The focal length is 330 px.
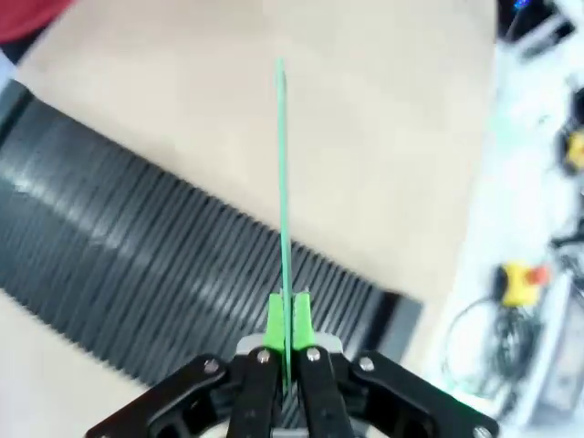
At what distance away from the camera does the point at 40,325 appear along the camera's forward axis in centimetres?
22.8

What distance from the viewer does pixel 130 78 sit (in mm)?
304

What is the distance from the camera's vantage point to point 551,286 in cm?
59.5

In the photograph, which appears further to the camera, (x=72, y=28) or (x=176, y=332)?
(x=72, y=28)

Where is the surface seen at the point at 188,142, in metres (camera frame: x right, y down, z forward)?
(-0.101, -0.080, 0.309)

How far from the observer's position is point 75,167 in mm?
254

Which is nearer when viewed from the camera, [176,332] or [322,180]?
[176,332]

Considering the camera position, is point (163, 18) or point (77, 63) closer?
point (77, 63)

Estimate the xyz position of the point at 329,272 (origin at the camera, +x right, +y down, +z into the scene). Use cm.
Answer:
(3.5, 4.4, 29.8)

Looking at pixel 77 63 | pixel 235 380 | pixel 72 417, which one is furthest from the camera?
pixel 77 63

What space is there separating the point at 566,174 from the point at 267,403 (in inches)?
39.94

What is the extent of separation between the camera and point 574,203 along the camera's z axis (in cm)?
68.8

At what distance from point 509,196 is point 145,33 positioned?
0.736 metres

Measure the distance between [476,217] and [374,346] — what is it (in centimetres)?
43.2

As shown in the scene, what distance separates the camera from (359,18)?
39.5 cm

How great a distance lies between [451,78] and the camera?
423 mm

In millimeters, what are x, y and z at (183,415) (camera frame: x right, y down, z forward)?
(-33, 58, 86)

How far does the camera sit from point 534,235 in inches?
24.55

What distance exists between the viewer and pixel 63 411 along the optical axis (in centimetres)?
21.9

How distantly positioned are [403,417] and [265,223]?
9.64 inches

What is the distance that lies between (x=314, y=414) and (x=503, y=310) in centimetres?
63.5

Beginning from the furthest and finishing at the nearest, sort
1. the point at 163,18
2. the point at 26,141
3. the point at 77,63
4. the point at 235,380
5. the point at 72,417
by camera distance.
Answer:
1. the point at 163,18
2. the point at 77,63
3. the point at 26,141
4. the point at 72,417
5. the point at 235,380

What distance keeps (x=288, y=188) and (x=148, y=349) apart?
20.1 cm
